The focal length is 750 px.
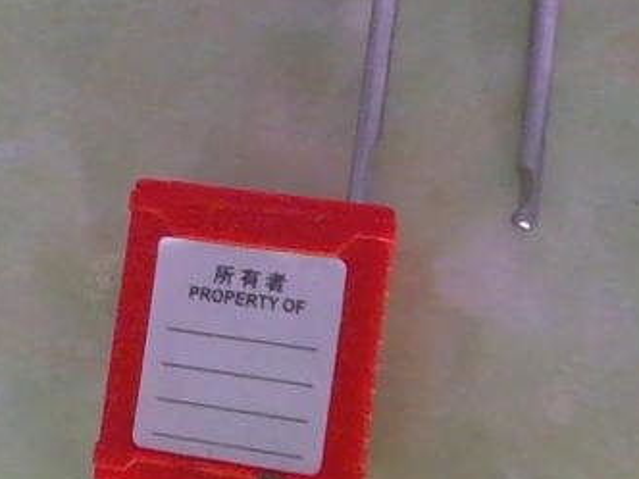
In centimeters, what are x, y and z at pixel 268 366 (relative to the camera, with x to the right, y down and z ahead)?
(-0.7, 1.8, 10.3)

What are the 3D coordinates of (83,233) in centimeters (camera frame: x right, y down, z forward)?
(-4.1, -0.1, 12.9)

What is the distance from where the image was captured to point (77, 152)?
0.13m

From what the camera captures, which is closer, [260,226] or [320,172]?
[260,226]

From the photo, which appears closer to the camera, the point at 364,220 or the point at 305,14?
the point at 364,220

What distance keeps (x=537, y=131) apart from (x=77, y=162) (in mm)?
78

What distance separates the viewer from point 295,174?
12.7cm

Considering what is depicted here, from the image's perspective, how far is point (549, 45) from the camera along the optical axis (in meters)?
0.12

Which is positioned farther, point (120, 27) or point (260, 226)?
point (120, 27)

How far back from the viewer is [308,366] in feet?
0.34

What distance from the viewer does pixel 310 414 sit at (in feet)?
0.34

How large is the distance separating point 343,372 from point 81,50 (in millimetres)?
74

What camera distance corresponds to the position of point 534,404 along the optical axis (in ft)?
0.39

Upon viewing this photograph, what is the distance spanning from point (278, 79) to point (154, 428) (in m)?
0.06

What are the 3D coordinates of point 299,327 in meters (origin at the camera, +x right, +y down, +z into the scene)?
(-0.003, 0.012, 0.104)

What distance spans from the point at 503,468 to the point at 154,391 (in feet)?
0.19

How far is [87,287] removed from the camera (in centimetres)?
12.8

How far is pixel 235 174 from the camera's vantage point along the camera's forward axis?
0.420ft

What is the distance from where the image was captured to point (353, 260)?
105mm
